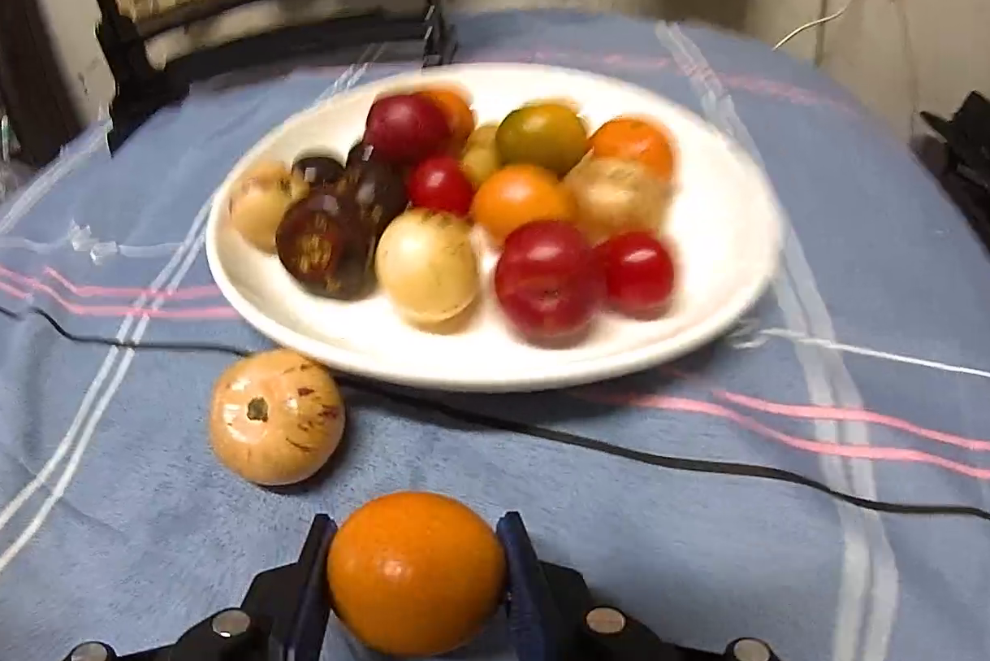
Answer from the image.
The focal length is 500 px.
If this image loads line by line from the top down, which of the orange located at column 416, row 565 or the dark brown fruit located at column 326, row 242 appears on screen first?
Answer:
the dark brown fruit
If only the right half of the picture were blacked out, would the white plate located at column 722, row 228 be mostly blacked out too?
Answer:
yes
